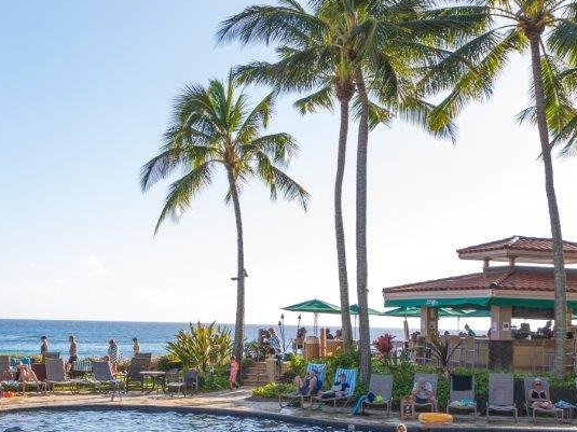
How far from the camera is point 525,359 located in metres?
23.6

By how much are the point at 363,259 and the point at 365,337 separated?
6.95 feet

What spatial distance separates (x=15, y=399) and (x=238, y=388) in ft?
22.2

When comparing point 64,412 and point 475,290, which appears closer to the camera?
point 64,412

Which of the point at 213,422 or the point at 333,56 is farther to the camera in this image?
the point at 333,56

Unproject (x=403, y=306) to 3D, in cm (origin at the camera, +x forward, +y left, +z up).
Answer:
(2510, -338, -274)

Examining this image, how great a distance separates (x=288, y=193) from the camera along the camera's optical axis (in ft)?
96.3

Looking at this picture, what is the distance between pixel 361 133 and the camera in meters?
22.1

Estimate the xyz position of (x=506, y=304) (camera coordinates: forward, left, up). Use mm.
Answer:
(22979, -5799, -2428)

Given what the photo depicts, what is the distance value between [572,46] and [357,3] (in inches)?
215

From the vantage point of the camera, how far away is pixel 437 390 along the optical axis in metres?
19.7

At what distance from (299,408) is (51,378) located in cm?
762

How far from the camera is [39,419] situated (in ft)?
59.4

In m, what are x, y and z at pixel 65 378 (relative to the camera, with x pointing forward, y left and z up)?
(23.07, 6.47, -4.72)

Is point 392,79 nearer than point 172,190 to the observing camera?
Yes

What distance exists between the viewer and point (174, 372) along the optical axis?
24234 millimetres

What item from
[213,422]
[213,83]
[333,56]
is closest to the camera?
[213,422]

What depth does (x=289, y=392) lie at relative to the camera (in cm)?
2160

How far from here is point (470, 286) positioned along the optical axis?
2347 centimetres

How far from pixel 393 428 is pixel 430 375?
2617mm

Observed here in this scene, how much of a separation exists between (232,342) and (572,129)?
1238 cm

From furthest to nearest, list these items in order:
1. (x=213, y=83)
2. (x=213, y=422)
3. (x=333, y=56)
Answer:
(x=213, y=83), (x=333, y=56), (x=213, y=422)

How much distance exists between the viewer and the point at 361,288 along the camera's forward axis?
21.6m
